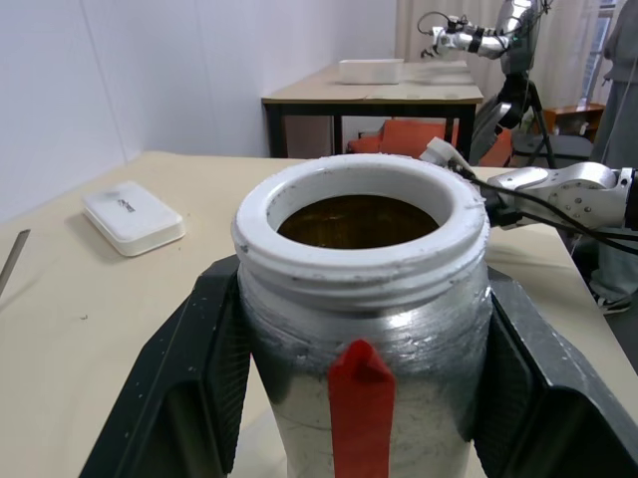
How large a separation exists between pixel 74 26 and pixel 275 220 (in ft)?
2.403

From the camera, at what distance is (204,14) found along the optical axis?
872 millimetres

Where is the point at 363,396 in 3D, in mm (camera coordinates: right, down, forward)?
(7, 24, 61)

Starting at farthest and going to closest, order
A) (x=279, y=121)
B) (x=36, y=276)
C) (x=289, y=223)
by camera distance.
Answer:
(x=279, y=121)
(x=36, y=276)
(x=289, y=223)

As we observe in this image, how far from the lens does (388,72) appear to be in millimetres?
1319

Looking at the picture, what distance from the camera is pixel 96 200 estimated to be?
49.8 cm

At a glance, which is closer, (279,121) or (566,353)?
(566,353)

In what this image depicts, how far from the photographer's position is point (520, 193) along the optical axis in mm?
357

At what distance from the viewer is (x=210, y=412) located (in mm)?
63

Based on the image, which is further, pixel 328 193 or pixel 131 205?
pixel 131 205

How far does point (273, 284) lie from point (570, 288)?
1.295 ft

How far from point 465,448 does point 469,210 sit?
4.9 cm

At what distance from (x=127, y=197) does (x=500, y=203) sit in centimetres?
44.1

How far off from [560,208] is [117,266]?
1.477 ft

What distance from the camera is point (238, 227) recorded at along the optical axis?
0.066m

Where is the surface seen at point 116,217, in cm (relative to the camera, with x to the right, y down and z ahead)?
(-23.9, -2.7, 46.0)

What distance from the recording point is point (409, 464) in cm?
7.2

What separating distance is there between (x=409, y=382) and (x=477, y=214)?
0.094 ft

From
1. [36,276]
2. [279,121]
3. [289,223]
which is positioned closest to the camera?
[289,223]

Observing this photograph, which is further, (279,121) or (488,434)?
(279,121)

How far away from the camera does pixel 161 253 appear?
0.452 metres

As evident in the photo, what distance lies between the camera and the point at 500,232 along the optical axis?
458 mm

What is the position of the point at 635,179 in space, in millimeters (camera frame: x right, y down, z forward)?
(262, -51, 321)
